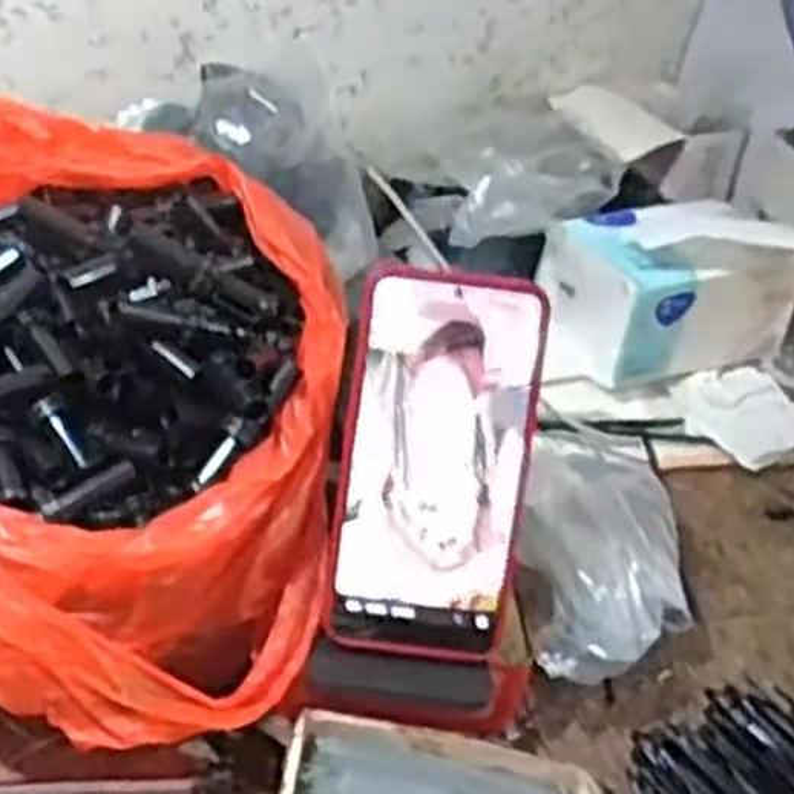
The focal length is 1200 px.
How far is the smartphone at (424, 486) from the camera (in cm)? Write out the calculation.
Edges: (462, 272), (414, 655)
True size parallel to the image plane ≈ 16.5 cm
Size in the image = √((462 - 414)² + (655 - 272)²) = 386 px
Distance from the camera = focal length · true size / size in the image = 1200 · 16.5 / 386 = 51.3 cm
